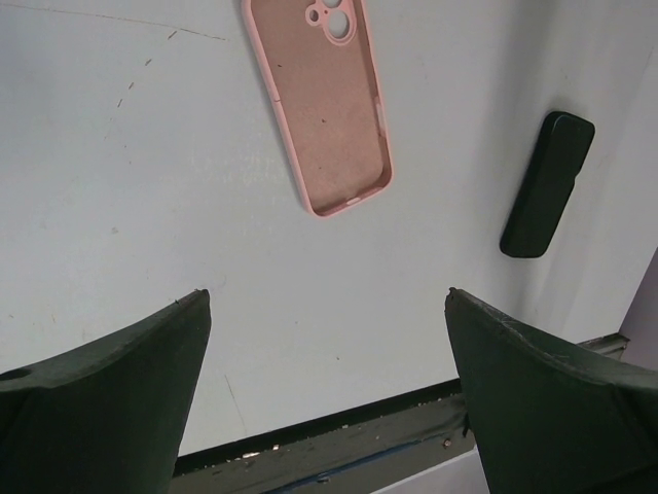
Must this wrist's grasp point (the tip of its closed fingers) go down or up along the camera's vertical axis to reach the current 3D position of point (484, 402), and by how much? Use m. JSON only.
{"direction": "down", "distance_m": 0.027}

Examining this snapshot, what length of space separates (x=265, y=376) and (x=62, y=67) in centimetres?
25.1

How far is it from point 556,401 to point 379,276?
0.913 ft

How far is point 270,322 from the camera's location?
0.31 meters

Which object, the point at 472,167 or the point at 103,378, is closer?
the point at 103,378

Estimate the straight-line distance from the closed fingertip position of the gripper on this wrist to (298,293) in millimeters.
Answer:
171

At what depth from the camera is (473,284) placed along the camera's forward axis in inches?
16.82

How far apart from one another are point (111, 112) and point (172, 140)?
0.03 meters

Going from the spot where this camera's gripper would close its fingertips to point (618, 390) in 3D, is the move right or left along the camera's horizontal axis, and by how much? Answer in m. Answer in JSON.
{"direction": "right", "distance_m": 0.045}

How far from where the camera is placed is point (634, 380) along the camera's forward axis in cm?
6.5

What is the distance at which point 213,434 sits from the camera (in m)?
0.33

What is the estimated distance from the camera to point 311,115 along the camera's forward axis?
0.27m

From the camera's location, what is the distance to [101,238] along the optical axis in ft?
0.77

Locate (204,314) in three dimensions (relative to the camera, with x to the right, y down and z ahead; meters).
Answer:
(-0.044, 0.024, 0.139)

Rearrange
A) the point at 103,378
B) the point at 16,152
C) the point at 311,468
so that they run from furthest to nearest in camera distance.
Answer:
the point at 311,468 → the point at 16,152 → the point at 103,378

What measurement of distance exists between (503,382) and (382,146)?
22.9 centimetres

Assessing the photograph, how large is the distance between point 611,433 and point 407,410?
42.2 centimetres

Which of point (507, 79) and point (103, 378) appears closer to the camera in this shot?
point (103, 378)

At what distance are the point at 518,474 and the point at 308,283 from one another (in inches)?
9.30

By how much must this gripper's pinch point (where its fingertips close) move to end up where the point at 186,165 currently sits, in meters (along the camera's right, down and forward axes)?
(-0.086, -0.065, 0.093)

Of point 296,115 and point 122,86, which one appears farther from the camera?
point 296,115

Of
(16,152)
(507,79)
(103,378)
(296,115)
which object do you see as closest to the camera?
(103,378)

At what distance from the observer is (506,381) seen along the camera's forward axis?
98 millimetres

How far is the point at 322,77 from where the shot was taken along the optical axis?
0.26m

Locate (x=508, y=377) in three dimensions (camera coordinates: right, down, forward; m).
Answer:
(0.043, 0.032, 0.097)

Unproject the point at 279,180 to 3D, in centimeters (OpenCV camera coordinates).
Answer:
(-3.6, -4.4, 27.6)

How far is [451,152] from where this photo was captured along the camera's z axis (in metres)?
0.34
